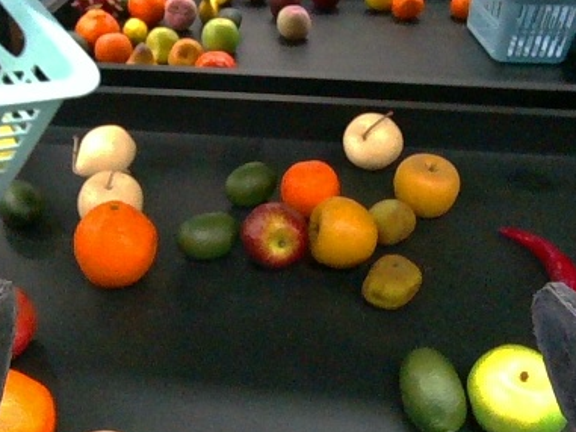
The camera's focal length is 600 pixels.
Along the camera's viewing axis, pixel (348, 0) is 5.8 ft out.
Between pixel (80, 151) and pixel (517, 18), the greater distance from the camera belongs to pixel (517, 18).
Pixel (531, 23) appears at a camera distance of 4.5 ft.
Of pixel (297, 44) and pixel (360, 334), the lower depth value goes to pixel (360, 334).
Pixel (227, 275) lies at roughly 2.4 ft from the camera.
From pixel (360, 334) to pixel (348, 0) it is 4.5 ft.
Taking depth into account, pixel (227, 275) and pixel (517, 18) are 3.3 ft apart.
